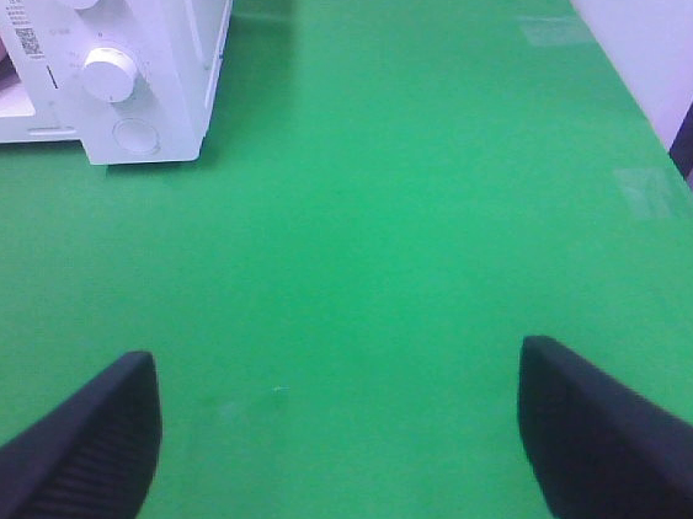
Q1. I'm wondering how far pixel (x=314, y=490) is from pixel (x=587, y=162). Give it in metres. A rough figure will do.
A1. Somewhere around 0.35 metres.

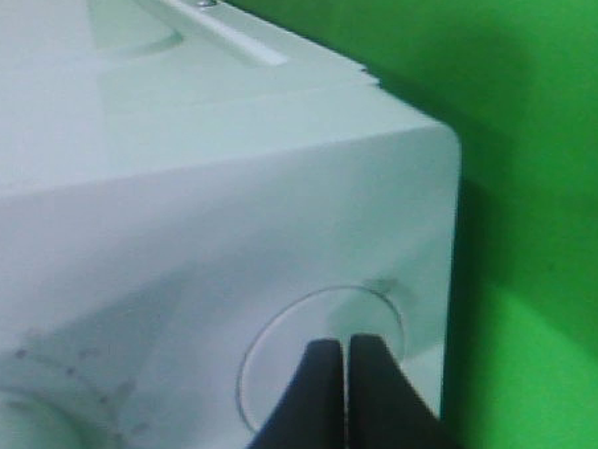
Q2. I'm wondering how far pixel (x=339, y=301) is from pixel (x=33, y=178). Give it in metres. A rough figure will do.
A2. Somewhere around 0.06 metres.

